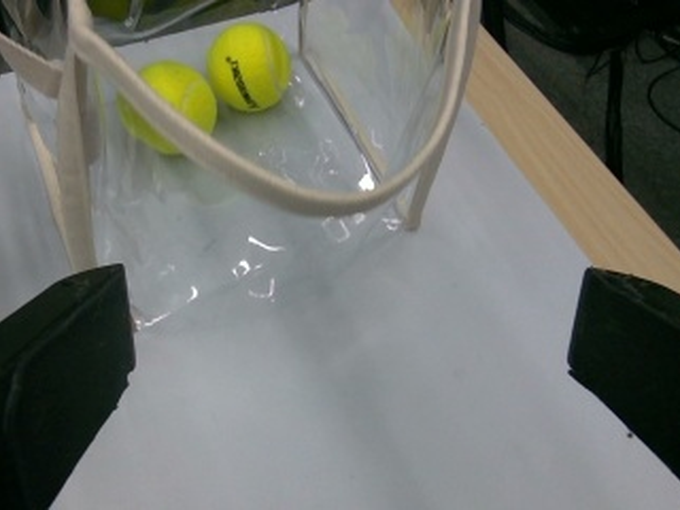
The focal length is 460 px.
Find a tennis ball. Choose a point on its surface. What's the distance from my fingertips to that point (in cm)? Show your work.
Where the fingertips would meet: pixel (347, 289), depth ≈ 11.2 cm
Tennis ball: pixel (247, 58), depth ≈ 35.4 cm
Ahead = object depth − fingertip depth = 35.4 − 11.2 = 24.2 cm
Right of the fingertips ≈ -5.7 cm
Down from the fingertips ≈ -16.0 cm
Distance = √(ahead² + right² + down²) = √(24.2² + (-5.7)² + (-16.0)²) = 29.6 cm
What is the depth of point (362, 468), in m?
0.277
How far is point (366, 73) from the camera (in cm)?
42.6
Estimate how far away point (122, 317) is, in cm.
8.5
